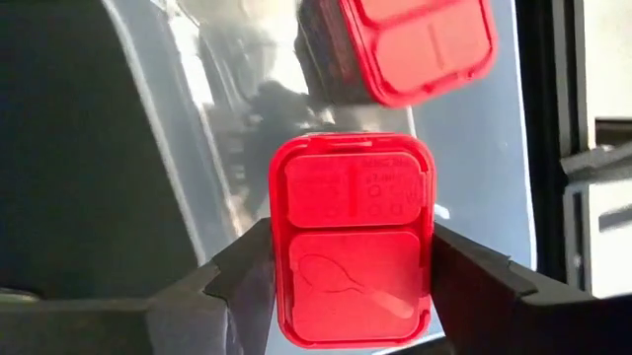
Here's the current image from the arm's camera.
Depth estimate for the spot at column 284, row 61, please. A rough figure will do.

181 millimeters

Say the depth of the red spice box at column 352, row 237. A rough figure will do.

87 millimeters

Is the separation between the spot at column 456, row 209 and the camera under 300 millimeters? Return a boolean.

true

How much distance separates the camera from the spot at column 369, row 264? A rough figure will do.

89 millimeters

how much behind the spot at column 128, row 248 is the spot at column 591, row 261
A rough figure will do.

38 millimeters

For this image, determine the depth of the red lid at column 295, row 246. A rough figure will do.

88 millimeters

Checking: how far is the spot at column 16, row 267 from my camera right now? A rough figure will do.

177 millimeters

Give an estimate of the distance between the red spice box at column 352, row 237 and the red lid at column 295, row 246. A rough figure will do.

16 millimeters

